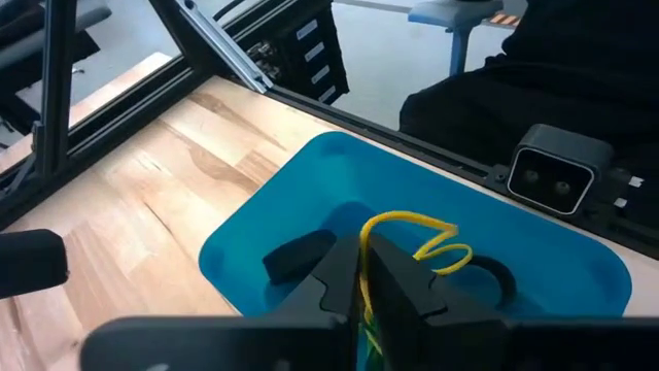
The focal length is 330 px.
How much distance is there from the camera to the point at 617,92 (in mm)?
418

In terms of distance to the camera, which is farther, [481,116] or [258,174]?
[481,116]

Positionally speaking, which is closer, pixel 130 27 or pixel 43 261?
pixel 43 261

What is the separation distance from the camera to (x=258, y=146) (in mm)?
348

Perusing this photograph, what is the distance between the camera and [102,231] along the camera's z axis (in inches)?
12.76

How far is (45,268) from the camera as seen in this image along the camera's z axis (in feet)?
0.497

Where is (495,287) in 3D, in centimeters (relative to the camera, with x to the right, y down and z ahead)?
(10.1, 6.1, 20.5)

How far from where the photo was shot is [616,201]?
19.8 centimetres

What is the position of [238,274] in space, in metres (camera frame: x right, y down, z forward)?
(-0.061, 0.056, 0.216)

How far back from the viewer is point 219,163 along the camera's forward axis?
0.347 m

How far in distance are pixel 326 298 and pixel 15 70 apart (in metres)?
0.756

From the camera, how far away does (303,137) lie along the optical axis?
1.119 ft

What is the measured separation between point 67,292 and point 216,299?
14.9 centimetres

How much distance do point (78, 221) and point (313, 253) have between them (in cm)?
27.4

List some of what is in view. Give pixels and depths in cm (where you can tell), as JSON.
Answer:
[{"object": "shallow teal bin", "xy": [257, 215], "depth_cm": 21.8}, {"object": "thin yellow rubber band", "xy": [404, 215]}]

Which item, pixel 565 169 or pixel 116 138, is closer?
pixel 565 169

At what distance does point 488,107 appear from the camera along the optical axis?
19.93 inches

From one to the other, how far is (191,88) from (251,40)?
11.6 cm
